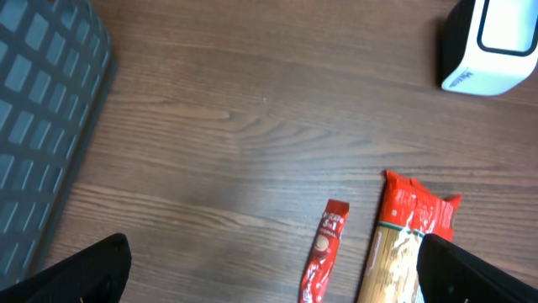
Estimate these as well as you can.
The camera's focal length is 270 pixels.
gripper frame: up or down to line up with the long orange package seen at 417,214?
down
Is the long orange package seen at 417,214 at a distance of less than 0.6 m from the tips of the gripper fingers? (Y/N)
Y
